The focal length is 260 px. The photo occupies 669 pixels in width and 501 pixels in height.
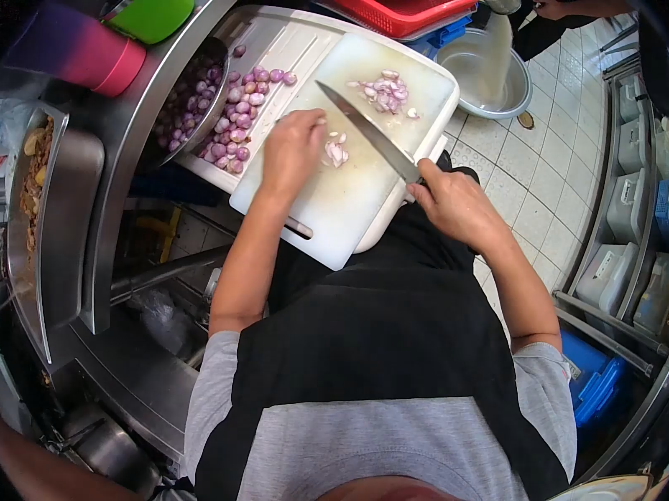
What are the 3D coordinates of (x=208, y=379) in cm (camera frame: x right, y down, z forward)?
(-12.9, 13.0, 21.5)

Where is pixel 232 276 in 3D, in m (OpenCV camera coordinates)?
(-0.132, 0.033, 0.315)

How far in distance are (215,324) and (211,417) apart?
155mm

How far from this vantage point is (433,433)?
0.449 feet

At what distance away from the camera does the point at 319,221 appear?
1.229ft

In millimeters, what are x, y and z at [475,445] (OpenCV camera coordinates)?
(103, 141, 124)

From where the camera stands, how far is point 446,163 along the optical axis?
3.036 feet

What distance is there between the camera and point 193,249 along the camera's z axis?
3.728 feet

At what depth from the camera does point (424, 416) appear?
148 millimetres

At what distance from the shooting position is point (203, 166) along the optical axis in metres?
0.40

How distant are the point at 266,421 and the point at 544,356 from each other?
0.29 meters

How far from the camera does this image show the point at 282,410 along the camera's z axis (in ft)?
0.56

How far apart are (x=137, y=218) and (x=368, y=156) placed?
1144mm

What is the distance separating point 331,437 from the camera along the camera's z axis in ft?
0.48

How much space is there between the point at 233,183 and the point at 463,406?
1.372 feet

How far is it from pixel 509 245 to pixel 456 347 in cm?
13.9

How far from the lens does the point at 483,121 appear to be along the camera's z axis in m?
0.89

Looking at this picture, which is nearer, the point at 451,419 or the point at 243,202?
the point at 451,419

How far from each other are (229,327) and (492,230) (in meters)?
0.34

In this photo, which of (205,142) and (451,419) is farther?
(205,142)
